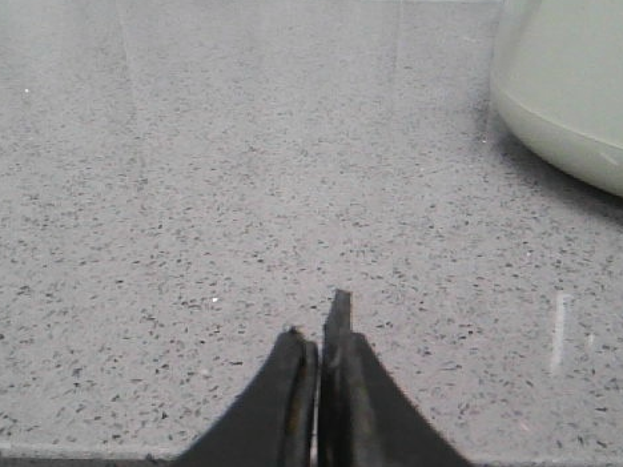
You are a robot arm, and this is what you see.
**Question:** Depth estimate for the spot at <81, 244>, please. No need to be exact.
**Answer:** I'd say 27 cm.

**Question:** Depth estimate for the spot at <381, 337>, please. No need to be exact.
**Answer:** I'd say 22 cm.

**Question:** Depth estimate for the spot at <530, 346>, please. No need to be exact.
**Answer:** I'd say 22 cm.

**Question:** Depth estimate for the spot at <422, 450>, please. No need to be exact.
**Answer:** I'd say 8 cm.

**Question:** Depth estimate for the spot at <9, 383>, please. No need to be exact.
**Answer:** I'd say 20 cm.

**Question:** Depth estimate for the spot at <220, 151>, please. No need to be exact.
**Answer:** I'd say 36 cm.

